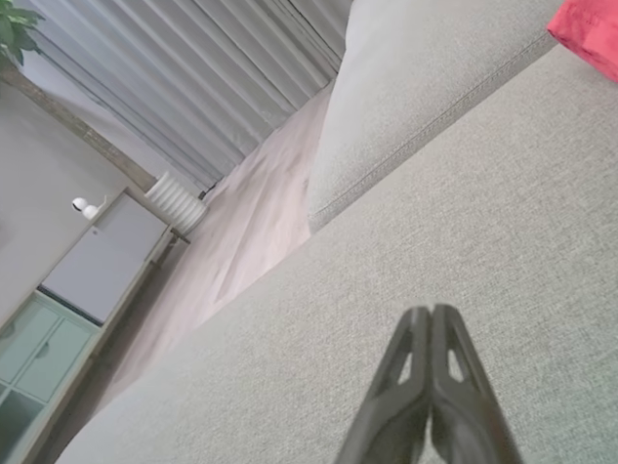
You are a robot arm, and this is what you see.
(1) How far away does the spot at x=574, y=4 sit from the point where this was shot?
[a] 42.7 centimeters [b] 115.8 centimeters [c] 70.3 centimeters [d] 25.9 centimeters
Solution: [d]
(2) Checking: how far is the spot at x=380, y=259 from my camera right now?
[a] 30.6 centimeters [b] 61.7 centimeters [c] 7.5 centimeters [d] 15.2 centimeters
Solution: [a]
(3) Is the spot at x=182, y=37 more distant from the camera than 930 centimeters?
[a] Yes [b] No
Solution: [b]
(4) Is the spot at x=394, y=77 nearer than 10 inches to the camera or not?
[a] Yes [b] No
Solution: [b]
